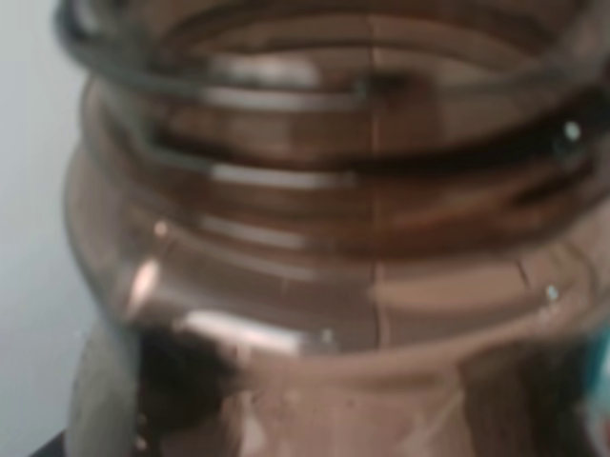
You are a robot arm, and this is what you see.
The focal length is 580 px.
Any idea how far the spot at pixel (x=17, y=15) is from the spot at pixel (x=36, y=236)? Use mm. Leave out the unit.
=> 152
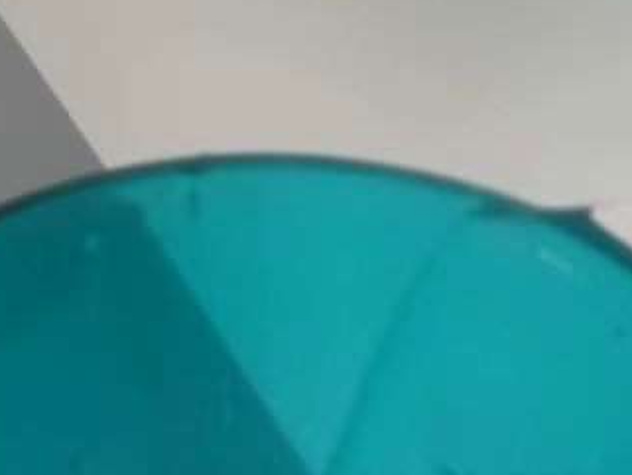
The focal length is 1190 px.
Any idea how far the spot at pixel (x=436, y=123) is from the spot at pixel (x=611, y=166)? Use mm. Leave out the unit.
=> 59
